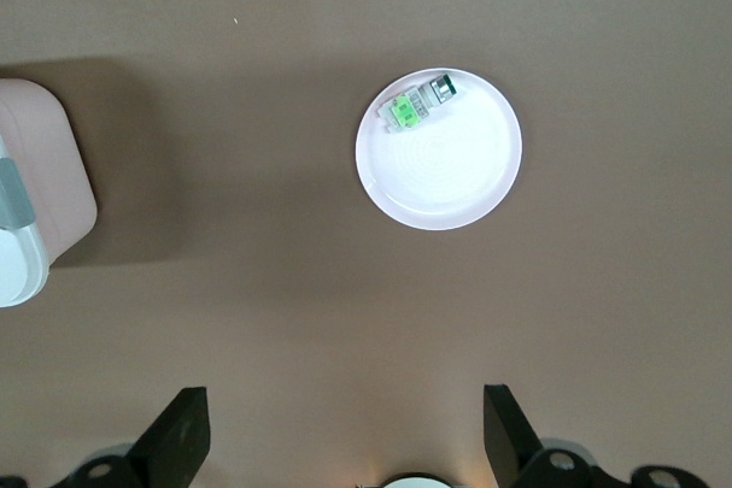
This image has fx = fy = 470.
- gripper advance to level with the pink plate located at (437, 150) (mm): 387
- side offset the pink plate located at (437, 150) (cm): 8 right
